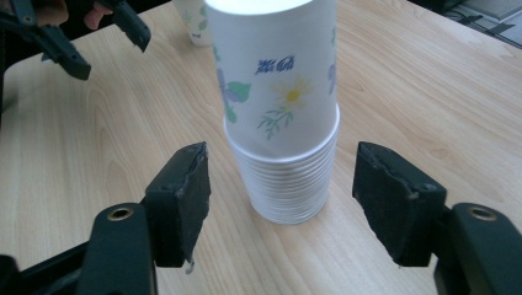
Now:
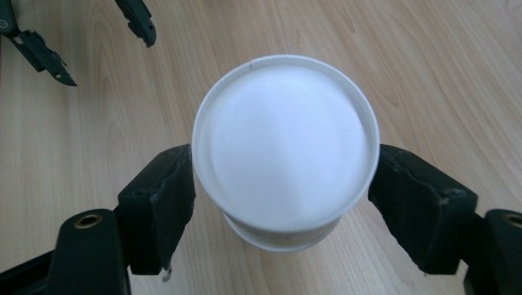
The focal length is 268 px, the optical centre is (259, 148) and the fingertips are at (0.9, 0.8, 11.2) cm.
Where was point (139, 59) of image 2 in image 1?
[132, 107]
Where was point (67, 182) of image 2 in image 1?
[67, 223]
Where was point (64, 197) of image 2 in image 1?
[64, 238]
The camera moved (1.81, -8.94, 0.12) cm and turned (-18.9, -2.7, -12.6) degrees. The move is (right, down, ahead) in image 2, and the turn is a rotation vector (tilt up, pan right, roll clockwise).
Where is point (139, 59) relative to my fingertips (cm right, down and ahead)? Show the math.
In image 1: (132, 107)
Lens distortion: small
Corrected for the turn = (132, 107) rotated by (18.9, 2.7, 12.6) degrees = (155, -19)
Parallax in y = -19 − 59 = -78 px
Pixels from centre = -19 − 148 = -167 px
Depth = (focal length × move down − pixels from centre × move ahead) ÷ parallax = (268 × (-8.94) − (-167) × 0.12) ÷ (-78) = (-2395.92 − (-20.04)) ÷ (-78) = -2375.88 ÷ (-78) = 30.5 cm
Right of the camera ≈ -13.8 cm
Down from the camera ≈ -10.2 cm
From the fingertips = (right, down, depth) − fingertips = (-13.8, -10.2, 30.5) − (0.9, 0.8, 11.2) = (-14.7, -11.0, 19.3) cm
Between the fingers? no
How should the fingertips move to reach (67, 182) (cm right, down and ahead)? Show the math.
In image 1: (67, 223)
Lens distortion: small
Corrected for the turn = (67, 223) rotated by (18.9, 2.7, 12.6) degrees = (86, 92)
Parallax in y = 92 − 182 = -90 px
Pixels from centre = 92 − 148 = -56 px
Depth = (focal length × move down − pixels from centre × move ahead) ÷ parallax = (268 × (-8.94) − (-56) × 0.12) ÷ (-90) = (-2395.92 − (-6.72)) ÷ (-90) = -2389.2 ÷ (-90) = 26.5 cm
Right of the camera ≈ -19.2 cm
Down from the camera ≈ 3.5 cm
From the fingertips = (right, down, depth) − fingertips = (-19.2, 3.5, 26.5) − (0.9, 0.8, 11.2) = (-20.1, 2.7, 15.3) cm
Between the fingers? no
